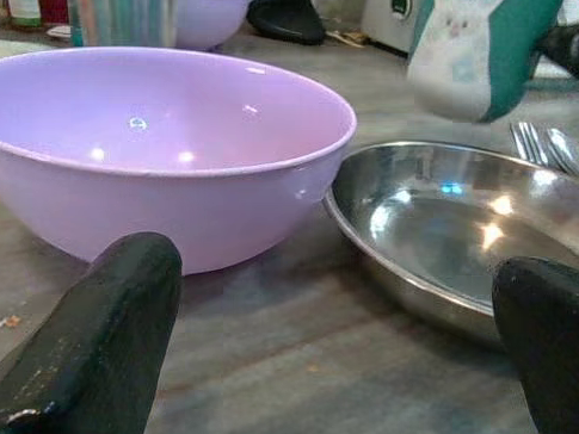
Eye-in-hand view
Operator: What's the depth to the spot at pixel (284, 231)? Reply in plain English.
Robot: Roughly 16.9 cm.
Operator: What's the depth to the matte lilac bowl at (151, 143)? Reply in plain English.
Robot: Roughly 23.4 cm.
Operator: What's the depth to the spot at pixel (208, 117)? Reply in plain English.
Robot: Roughly 24.2 cm.
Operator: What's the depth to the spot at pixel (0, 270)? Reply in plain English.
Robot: Roughly 17.9 cm.
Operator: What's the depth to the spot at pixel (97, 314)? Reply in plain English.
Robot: Roughly 6.6 cm.
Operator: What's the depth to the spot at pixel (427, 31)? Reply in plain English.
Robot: Roughly 28.0 cm.
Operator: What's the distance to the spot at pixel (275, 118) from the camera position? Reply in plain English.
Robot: I'd say 23.3 cm.
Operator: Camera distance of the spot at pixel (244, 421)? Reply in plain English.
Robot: Somewhere near 13.4 cm.
